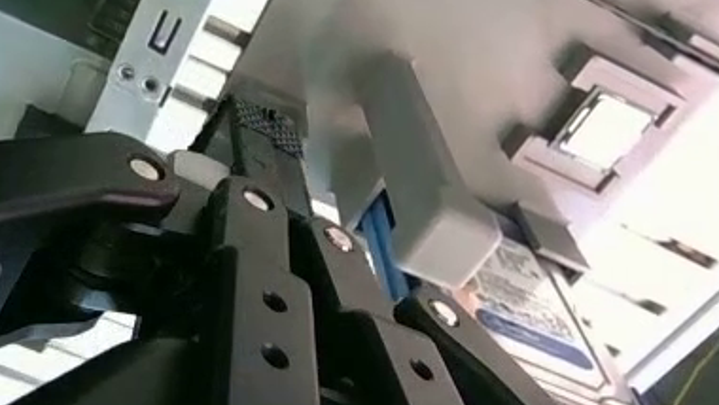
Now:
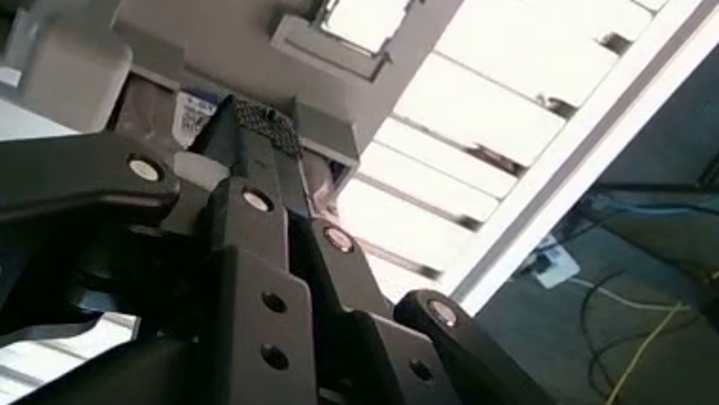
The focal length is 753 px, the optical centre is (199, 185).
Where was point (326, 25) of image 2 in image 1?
[565, 145]
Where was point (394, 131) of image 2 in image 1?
[601, 229]
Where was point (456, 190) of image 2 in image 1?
[646, 279]
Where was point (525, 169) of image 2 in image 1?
[716, 262]
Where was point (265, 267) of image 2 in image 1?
on the gripper
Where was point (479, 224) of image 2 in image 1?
[663, 308]
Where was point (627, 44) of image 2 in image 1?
out of view
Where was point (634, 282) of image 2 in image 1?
hidden
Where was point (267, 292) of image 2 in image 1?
on the gripper
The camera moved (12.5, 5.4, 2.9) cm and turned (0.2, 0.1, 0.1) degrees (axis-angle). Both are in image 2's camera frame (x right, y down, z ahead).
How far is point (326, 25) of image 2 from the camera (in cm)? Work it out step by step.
Match in image 1: (565, 145)
Lens distortion: small
Corrected for the turn = (565, 145) rotated by (-0.2, -0.1, -0.1) degrees = (563, 147)
Parallax in x = 563 - 326 = 237 px
Pixels from centre = 563 - 199 = 364 px
Depth = (focal length * move right - pixels from centre * move ahead) / parallax = (753 * 12.5 - 364 * 2.9) / 237 = (9412.5 - 1055.6) / 237 = 8356.9 / 237 = 35.3 cm
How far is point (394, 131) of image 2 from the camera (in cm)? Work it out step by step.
Match in image 1: (601, 229)
Lens distortion: small
Corrected for the turn = (601, 229) rotated by (-0.2, -0.1, -0.1) degrees = (599, 231)
Parallax in x = 599 - 394 = 205 px
Pixels from centre = 599 - 199 = 400 px
Depth = (focal length * move right - pixels from centre * move ahead) / parallax = (753 * 12.5 - 400 * 2.9) / 205 = (9412.5 - 1160) / 205 = 8252.5 / 205 = 40.3 cm
